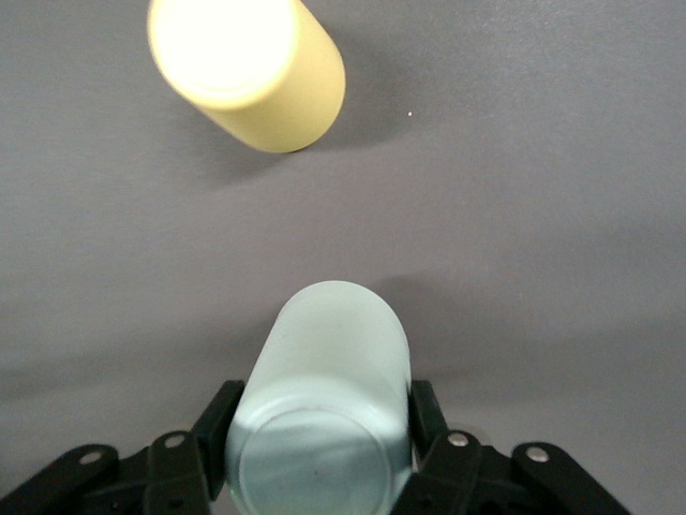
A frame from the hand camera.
Which of point x=510, y=311 and the green cup is at the front, depth-wise? The green cup.
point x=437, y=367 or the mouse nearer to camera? Mouse not visible.
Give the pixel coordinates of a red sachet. Not in the image.
Estimate how far from the lens point x=224, y=98 is. I need it in metres. 0.155 meters.
